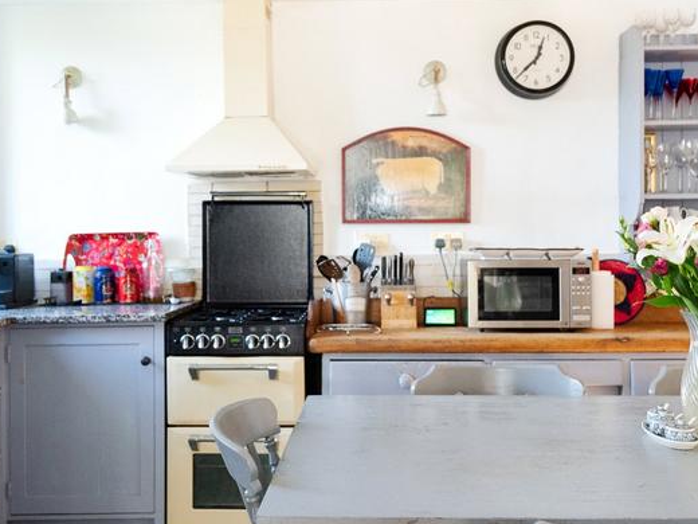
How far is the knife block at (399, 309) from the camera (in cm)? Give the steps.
Edge pixels: (399, 288), (399, 330)
True size ≈ 20.0 cm
Size in the image = 330 - 288 = 42 px
Focal length ≈ 760 px
Depth = focal length · true size / size in the image = 760 · 20.0 / 42 = 361.9 cm
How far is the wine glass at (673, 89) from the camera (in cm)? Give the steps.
Edge pixels: (675, 67), (673, 115)
True size ≈ 23.1 cm
Size in the image = √((675 - 673)² + (115 - 67)²) = 48 px
Depth = focal length · true size / size in the image = 760 · 23.1 / 48 = 365.8 cm
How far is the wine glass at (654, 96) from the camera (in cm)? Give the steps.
Edge pixels: (654, 67), (654, 118)
True size ≈ 24.9 cm
Size in the image = 118 - 67 = 51 px
Depth = focal length · true size / size in the image = 760 · 24.9 / 51 = 371.1 cm
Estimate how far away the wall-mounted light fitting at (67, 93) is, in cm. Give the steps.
Edge pixels: (73, 66), (66, 124)
True size ≈ 30.9 cm
Size in the image = √((73 - 66)² + (124 - 66)²) = 58 px
Depth = focal length · true size / size in the image = 760 · 30.9 / 58 = 404.9 cm
